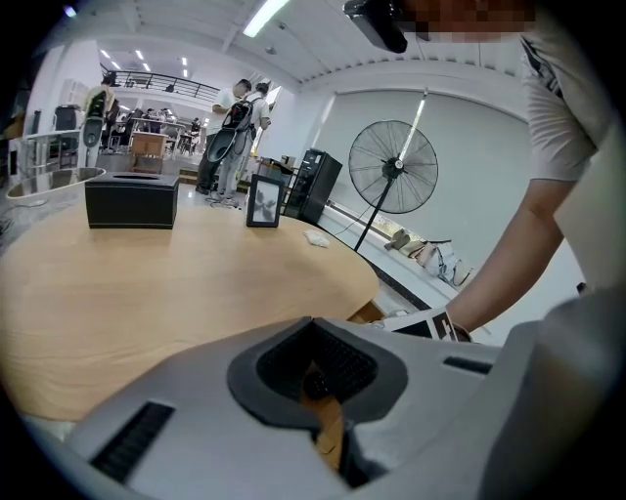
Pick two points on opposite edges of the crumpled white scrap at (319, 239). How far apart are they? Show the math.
Physical span ≈ 8.7 cm
Endpoints: (305, 235), (329, 243)
Apparent span = √((329 − 305)² + (243 − 235)²) = 25 px
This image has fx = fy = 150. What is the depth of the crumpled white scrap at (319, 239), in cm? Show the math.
Depth = focal length × physical span ÷ apparent span = 150 × 8.7 ÷ 25 = 52.2 cm
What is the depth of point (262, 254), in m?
0.325
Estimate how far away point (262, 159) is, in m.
2.544
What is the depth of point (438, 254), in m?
1.123
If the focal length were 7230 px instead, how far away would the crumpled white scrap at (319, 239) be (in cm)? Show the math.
Depth = focal length × physical span ÷ apparent span = 7230 × 8.7 ÷ 25 = 2516.0 cm
